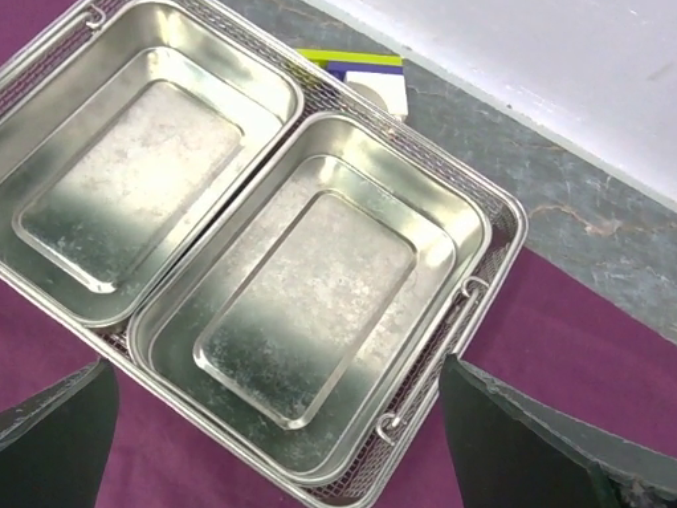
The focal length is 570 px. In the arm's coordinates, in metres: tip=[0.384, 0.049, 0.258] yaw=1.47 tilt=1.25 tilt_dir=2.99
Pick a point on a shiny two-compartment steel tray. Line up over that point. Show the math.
Shiny two-compartment steel tray: pixel (296, 250)
Where the gripper would land: (231, 452)
Offset right in the image: about 0.046 m
Offset up in the image: about 0.153 m
Image right, in the arm's axes = (cos(yaw), sin(yaw)) = (cos(1.47), sin(1.47)) = (0.101, 0.995)
Image up, in the arm's axes = (-sin(yaw), cos(yaw)) = (-0.995, 0.101)
Move = offset right * image right + offset up * image up = 0.046 * (0.101, 0.995) + 0.153 * (-0.995, 0.101) = (-0.148, 0.061) m
New position = tip + move = (0.384, 0.049) + (-0.148, 0.061) = (0.236, 0.110) m
Length of the move = sqrt((-0.148)^2 + 0.061^2) = 0.160 m
Already lined up (within 0.02 m)? 0.160 >= 0.02, so no
